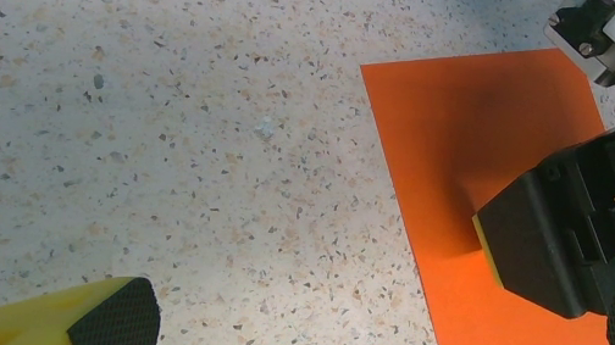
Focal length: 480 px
What's the left-right separation from the fingertips to the sheet at pixel <474, 129> in mm? Roughly is fine.
=> Right: 50 millimetres.
How far does the camera sit from the sheet at pixel <474, 129> in mm? Roughly is fine.
=> About 266 millimetres.
